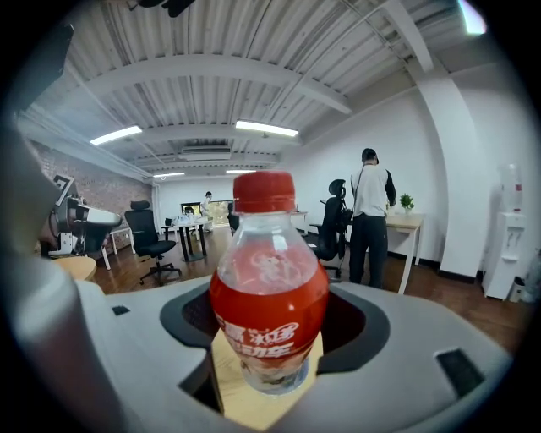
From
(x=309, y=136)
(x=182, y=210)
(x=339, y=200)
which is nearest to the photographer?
(x=339, y=200)

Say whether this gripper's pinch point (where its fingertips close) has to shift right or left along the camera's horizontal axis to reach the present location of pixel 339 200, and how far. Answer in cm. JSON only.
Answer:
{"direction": "right", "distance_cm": 66.7}

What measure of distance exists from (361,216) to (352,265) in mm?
515

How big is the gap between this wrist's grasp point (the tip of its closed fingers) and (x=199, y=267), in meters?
2.184

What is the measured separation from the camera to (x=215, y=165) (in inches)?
179.42

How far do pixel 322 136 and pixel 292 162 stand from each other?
51.79 inches

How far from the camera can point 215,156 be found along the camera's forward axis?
3264mm

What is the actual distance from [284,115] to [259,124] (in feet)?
2.947

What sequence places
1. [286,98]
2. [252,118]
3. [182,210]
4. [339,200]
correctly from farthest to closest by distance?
[182,210], [252,118], [286,98], [339,200]

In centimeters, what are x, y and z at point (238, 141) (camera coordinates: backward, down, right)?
(-326.0, -201.1, -96.0)

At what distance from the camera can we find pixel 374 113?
138.1 centimetres

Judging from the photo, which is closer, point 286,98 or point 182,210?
point 286,98

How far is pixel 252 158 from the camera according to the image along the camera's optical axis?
417.4 centimetres

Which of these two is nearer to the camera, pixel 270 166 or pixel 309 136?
pixel 309 136

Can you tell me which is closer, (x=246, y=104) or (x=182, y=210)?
(x=246, y=104)

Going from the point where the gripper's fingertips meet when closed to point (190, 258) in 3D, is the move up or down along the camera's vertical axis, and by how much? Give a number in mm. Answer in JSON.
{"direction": "down", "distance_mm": 809}

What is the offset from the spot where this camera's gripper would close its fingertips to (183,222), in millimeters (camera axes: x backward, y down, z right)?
(-1780, 116, -1508)

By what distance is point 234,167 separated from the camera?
192.74 inches

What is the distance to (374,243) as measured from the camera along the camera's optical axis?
0.938m

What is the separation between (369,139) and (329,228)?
174.1 cm

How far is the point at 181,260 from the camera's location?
2.006 meters

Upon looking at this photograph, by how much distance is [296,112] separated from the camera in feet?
7.219

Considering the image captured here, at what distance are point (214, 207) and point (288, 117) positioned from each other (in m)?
4.270

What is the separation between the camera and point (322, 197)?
9.284 feet

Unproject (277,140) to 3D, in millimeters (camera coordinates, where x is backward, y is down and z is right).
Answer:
(-2958, -1817, 122)

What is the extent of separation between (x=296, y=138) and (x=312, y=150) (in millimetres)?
597

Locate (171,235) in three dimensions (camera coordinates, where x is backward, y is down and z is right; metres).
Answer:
(-3.787, 0.807, -3.610)
